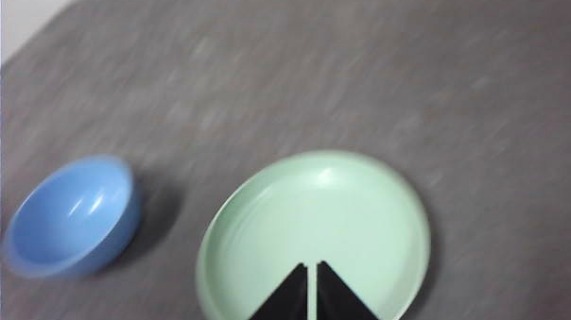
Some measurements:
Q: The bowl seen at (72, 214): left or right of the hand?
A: left
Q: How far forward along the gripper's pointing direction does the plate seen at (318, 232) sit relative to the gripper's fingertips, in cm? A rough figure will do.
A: 25
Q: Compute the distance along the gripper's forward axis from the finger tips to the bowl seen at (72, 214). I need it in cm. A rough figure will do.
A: 32
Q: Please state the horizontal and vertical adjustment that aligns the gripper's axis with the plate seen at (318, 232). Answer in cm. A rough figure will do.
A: right 1, down 12
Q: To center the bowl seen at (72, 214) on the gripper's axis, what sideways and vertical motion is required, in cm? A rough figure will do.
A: left 26, down 14
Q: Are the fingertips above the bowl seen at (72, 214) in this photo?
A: no
